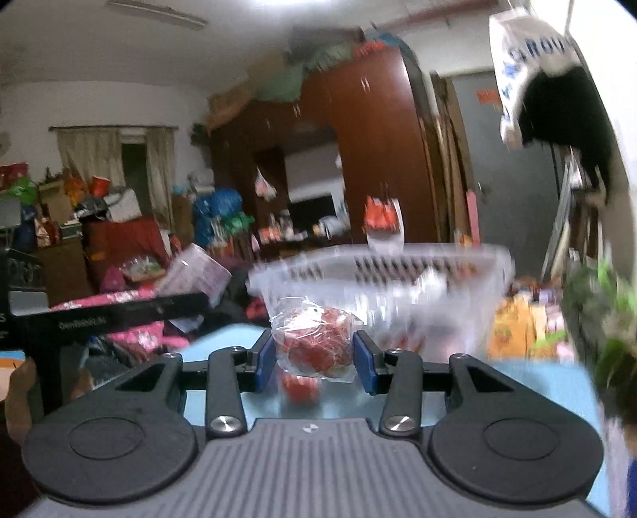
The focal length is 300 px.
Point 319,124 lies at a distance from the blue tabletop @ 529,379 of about 2.73 m.
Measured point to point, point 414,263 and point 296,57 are 3.10 m apart.
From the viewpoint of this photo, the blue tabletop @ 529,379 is 0.24 m away.
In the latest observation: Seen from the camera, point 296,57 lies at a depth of 2.56 m.
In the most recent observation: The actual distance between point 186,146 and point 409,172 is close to 3.05 m.
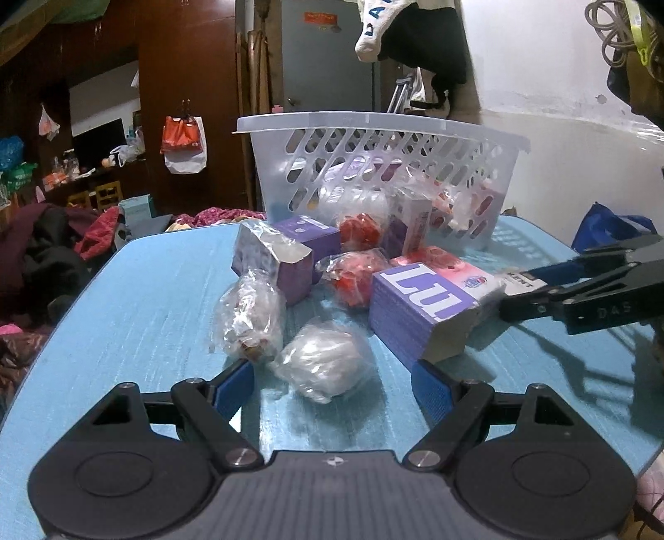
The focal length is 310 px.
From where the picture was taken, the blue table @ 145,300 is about 0.23 m away.
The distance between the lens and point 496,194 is 0.27 m.
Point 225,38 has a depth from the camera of 1.52 m.
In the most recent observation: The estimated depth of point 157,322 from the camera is 0.20 m.
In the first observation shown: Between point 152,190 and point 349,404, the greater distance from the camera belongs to point 152,190.
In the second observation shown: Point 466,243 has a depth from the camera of 0.30 m.
